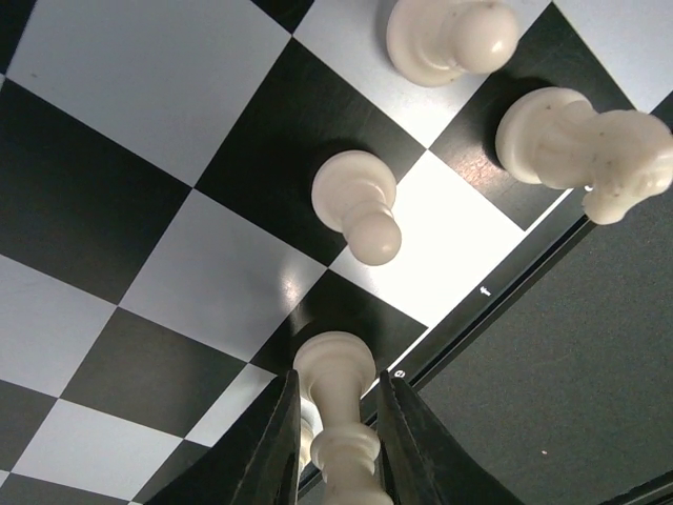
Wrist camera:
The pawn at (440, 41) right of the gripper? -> yes
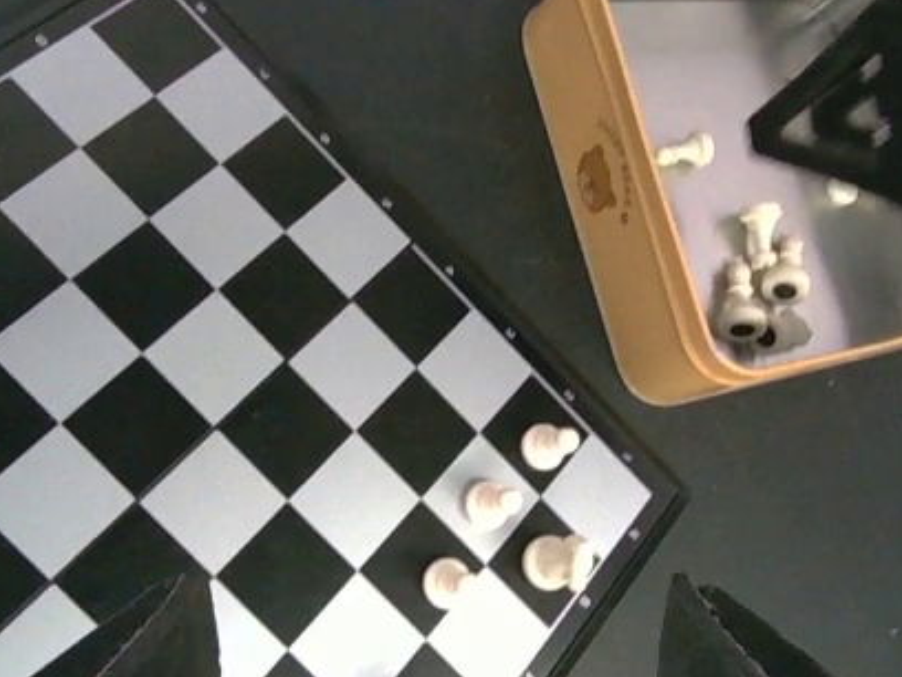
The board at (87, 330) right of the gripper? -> no
